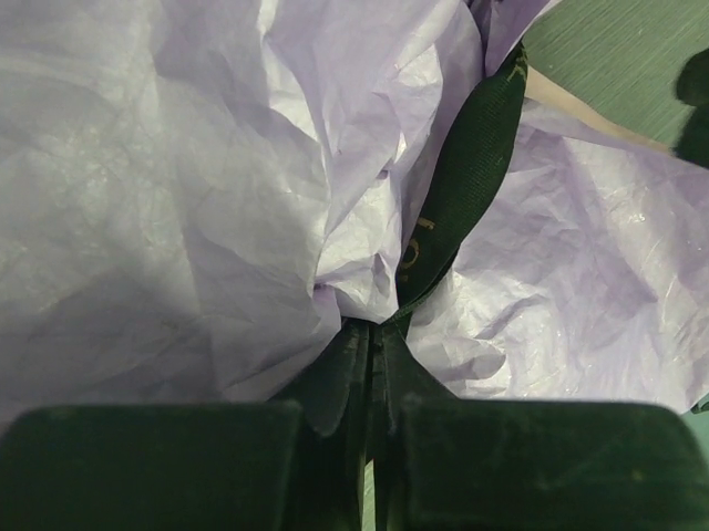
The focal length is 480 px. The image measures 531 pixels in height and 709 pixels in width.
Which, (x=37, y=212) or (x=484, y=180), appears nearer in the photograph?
(x=37, y=212)

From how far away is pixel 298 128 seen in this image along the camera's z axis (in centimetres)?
13.0

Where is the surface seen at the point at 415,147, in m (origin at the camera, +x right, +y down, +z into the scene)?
(0.019, -0.036, 0.147)

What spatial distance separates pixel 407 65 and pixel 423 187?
3.7 centimetres

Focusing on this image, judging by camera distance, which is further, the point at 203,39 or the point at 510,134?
the point at 510,134

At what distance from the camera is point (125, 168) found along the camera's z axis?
0.12m

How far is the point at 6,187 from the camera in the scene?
0.355 feet

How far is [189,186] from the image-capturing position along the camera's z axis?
13.1 centimetres

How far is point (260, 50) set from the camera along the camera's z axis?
12.5 centimetres

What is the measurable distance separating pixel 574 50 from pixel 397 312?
147mm

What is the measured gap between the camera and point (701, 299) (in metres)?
0.21

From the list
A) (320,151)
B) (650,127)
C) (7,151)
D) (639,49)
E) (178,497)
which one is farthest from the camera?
(650,127)

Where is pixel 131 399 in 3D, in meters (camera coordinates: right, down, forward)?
(-0.064, 0.039, 0.139)

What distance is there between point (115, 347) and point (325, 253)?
63mm

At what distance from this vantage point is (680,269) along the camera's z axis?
21.4 centimetres

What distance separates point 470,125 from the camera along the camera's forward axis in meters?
0.15

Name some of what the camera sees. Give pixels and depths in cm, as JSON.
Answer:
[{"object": "ribbon", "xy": [460, 177], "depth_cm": 14.8}, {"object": "paper", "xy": [127, 199], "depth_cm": 12.4}]

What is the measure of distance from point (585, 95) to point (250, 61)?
0.531ft
